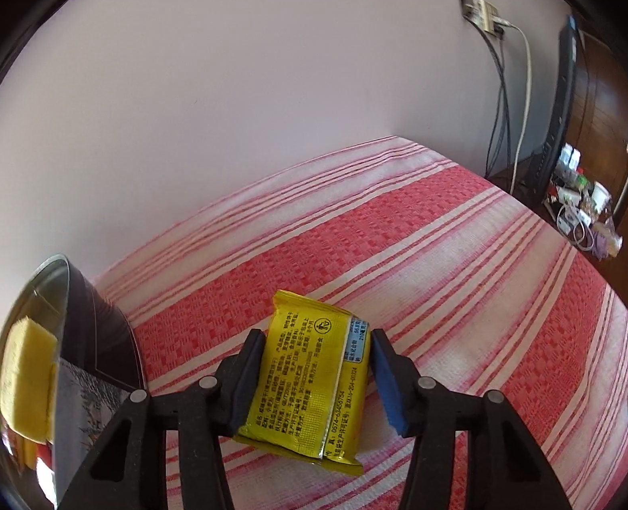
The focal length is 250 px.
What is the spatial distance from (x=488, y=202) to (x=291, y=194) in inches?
8.07

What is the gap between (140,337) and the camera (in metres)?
0.149

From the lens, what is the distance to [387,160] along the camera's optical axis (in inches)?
10.93

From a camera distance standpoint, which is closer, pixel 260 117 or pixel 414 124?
pixel 260 117

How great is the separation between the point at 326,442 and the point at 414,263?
5.04 inches

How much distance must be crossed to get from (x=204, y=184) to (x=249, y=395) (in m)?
0.257

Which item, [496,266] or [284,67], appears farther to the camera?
[284,67]

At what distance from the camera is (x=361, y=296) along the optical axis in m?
0.151

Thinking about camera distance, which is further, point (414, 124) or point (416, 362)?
point (414, 124)

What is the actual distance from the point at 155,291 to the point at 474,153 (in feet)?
2.488

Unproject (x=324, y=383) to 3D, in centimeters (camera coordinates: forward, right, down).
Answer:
(9.1, 0.4, 5.3)

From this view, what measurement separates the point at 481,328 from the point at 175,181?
1.044 feet

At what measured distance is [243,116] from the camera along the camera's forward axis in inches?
9.58

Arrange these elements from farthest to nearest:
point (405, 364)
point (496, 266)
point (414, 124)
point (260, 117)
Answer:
point (414, 124) > point (260, 117) > point (496, 266) > point (405, 364)

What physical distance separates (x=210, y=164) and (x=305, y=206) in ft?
0.434

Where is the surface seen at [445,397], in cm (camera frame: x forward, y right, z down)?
(5.8, 4.0, 4.3)

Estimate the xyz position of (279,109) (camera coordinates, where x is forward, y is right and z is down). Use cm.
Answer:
(26.0, -4.1, -17.8)

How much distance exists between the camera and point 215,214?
249 millimetres

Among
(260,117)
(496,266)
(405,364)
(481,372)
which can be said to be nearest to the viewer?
(405,364)

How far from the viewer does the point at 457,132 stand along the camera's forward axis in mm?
452

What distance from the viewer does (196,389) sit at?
0.209 feet

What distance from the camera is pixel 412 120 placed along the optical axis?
37.3cm

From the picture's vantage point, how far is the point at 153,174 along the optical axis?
0.223 meters
